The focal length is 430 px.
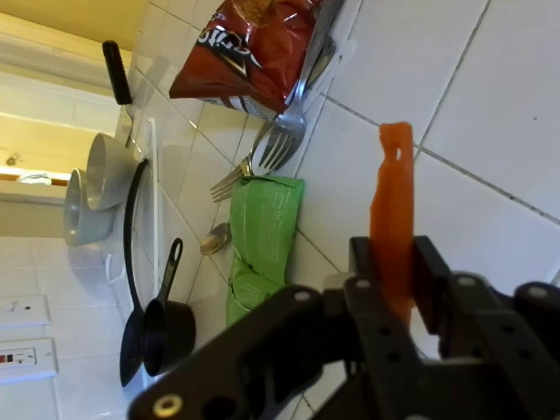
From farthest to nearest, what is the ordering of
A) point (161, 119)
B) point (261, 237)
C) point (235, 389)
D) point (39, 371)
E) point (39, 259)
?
point (39, 259)
point (161, 119)
point (39, 371)
point (261, 237)
point (235, 389)

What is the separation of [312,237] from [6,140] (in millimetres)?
3100

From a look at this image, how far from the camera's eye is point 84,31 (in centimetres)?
157.5

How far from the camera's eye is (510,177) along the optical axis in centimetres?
22.8

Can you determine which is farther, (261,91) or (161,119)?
(161,119)

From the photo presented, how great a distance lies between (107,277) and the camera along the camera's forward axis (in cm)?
81.8

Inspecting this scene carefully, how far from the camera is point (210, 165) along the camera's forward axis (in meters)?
0.54

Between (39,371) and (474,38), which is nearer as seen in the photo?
(474,38)

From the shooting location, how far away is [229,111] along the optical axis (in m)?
0.51

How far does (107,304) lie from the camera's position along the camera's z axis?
761mm

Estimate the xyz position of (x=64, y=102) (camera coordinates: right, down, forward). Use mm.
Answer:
(-902, -453, 1889)

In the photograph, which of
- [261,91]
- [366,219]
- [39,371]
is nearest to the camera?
[366,219]

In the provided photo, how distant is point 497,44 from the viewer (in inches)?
9.47

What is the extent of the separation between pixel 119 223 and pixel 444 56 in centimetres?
66.3

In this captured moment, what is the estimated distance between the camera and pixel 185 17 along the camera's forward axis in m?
0.65

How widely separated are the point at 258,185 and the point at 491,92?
0.22 meters

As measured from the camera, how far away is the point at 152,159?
0.71 metres

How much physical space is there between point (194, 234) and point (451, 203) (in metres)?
0.38

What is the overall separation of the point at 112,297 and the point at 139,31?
498 mm

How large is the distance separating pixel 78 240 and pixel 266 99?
59.0 cm

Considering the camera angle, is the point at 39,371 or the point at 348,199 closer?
the point at 348,199

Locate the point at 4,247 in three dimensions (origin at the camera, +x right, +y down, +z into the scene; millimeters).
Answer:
(-485, 67, 801)

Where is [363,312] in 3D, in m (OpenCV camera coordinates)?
(0.021, 0.025, 0.104)
